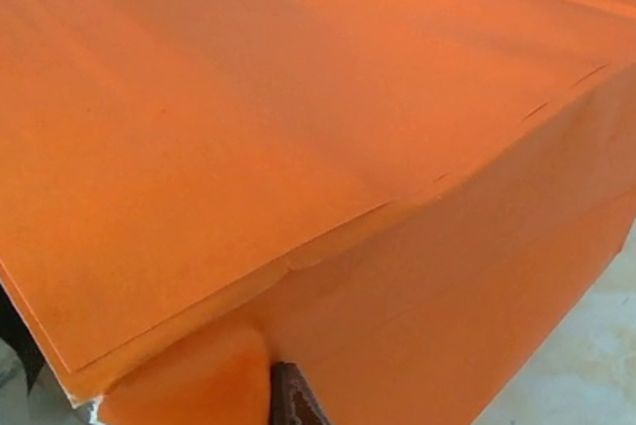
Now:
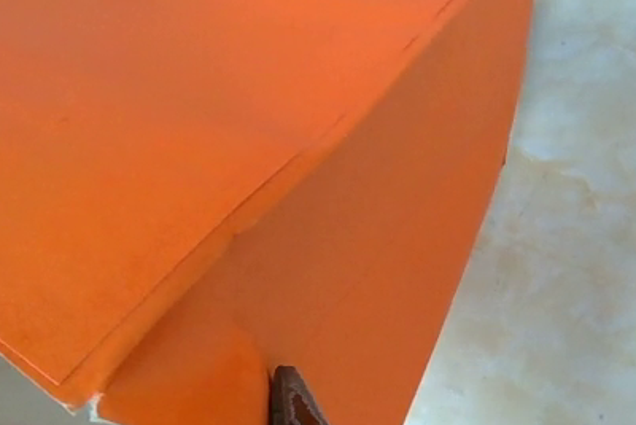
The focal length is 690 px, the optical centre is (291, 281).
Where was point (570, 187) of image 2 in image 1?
hidden
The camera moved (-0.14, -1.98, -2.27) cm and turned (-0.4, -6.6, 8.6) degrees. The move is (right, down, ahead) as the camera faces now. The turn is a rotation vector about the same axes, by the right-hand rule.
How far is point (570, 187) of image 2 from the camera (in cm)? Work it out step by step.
Same point in image 1: hidden, so can't triangulate
Estimated depth ~ 34.1 cm
